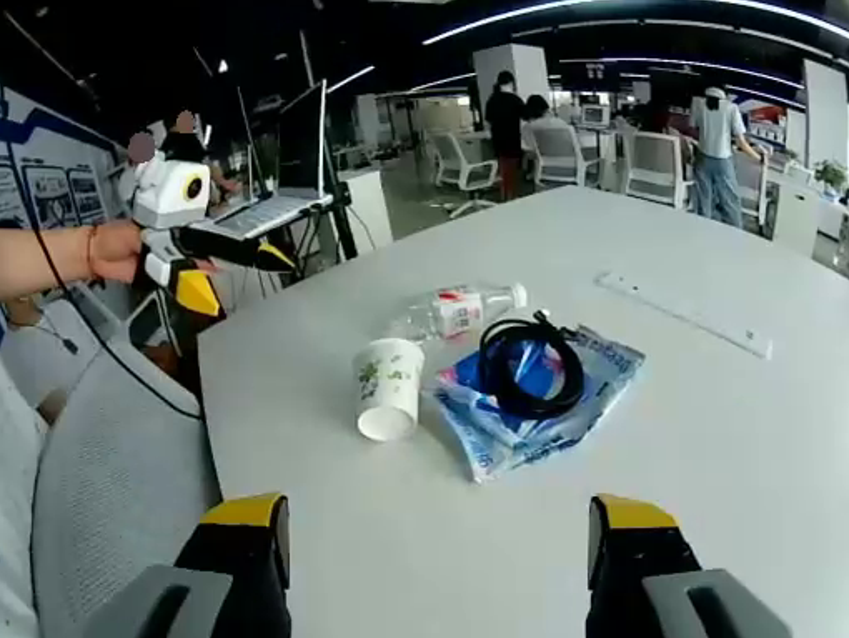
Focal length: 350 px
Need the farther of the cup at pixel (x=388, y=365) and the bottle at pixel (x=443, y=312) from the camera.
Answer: the bottle
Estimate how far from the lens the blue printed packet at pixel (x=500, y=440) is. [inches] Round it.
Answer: ~11in
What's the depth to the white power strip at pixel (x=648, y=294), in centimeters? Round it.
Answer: ~46cm
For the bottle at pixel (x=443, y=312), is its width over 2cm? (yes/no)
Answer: yes
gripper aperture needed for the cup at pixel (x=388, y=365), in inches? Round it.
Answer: ~2in
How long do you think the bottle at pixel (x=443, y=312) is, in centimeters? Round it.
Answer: ~18cm
